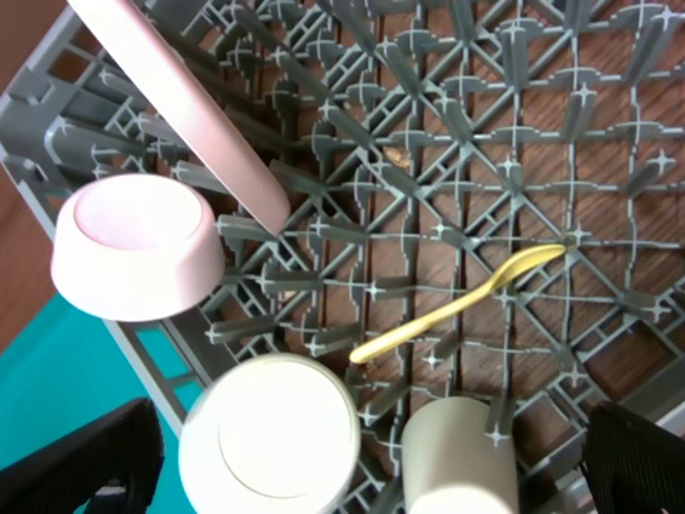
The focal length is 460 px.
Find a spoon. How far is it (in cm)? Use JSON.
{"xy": [541, 254], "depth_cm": 30.7}
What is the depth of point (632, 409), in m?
0.281
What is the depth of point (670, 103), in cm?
29.8
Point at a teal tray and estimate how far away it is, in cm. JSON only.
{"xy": [59, 379], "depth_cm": 47.0}
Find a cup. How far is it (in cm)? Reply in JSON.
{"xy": [139, 259], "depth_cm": 30.0}
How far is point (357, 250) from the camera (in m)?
0.369
